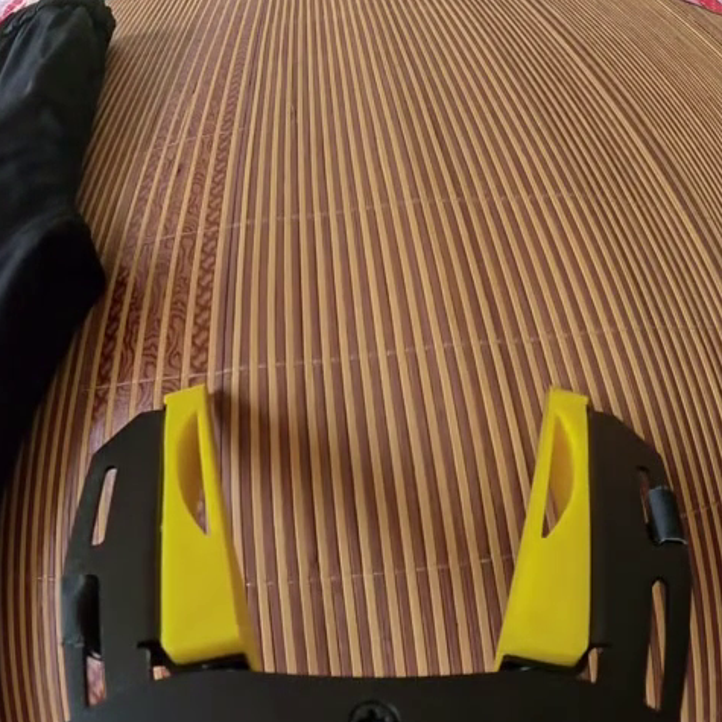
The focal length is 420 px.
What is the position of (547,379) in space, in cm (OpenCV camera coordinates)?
(8.8, 0.8, 18.9)

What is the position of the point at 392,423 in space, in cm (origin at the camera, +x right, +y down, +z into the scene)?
(1.4, 2.7, 18.3)

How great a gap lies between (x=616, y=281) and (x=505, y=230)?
6.9cm

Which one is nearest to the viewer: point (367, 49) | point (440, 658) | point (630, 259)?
point (440, 658)

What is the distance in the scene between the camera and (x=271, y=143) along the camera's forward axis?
267 mm

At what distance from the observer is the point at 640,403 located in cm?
18.2

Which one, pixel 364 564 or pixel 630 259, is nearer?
pixel 364 564

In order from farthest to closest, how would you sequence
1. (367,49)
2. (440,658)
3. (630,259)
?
(367,49)
(630,259)
(440,658)

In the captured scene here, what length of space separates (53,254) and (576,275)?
0.926 ft

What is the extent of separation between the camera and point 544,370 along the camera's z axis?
0.192m

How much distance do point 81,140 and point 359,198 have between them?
0.782 ft

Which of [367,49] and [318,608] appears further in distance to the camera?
[367,49]

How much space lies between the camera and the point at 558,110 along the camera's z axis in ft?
0.911

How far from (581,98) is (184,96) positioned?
12.80 inches

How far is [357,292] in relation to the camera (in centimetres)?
21.3

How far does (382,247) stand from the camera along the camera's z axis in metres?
0.224

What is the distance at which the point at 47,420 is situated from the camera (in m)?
0.191

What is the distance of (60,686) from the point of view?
12.9cm

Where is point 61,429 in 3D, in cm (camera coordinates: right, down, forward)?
(-15.7, 3.3, 18.9)

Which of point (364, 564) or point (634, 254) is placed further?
point (634, 254)

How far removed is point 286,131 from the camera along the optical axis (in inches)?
10.72

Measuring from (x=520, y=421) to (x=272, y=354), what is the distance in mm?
119

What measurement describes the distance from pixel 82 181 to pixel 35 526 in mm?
241
